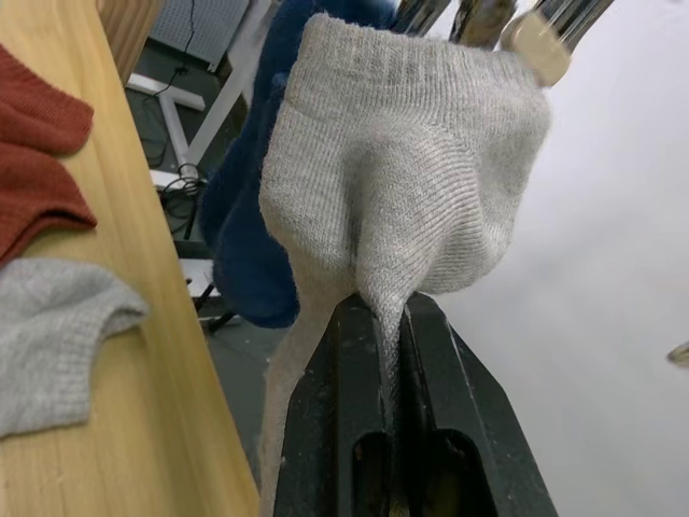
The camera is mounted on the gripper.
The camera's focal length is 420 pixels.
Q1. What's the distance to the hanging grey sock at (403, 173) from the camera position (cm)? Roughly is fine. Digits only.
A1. 9

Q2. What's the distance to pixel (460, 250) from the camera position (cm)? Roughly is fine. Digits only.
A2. 10

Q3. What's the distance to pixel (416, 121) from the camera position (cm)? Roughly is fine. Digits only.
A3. 10

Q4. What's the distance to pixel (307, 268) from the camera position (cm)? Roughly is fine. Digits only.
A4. 10

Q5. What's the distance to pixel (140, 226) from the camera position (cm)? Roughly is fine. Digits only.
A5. 27

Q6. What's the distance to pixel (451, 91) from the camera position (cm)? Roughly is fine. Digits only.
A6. 10

